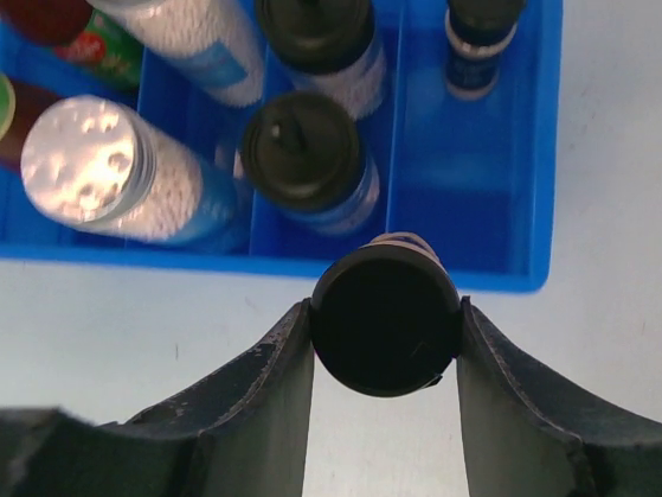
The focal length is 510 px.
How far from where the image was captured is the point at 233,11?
30.8 centimetres

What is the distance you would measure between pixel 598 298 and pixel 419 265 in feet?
0.850

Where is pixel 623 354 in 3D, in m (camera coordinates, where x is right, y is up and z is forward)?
(0.200, -0.072, 0.326)

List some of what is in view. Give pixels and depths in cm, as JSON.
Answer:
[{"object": "dark vial", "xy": [385, 327], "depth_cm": 11.7}]

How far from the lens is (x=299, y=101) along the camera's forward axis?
0.266m

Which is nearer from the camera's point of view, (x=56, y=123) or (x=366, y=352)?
(x=366, y=352)

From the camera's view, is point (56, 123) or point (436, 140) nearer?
point (56, 123)

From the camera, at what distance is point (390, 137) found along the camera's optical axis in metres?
0.367

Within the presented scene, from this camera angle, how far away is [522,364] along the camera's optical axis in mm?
99

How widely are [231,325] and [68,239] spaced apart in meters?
0.128

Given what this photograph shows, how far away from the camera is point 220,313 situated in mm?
387

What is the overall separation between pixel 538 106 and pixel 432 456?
0.269m

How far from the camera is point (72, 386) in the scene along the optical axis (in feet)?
1.337

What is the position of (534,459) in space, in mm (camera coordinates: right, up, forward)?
(13, -14, 31)

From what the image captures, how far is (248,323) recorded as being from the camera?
0.382 meters

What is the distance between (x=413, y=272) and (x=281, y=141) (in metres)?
0.137

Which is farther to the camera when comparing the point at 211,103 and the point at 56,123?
the point at 211,103

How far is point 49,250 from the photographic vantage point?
325mm
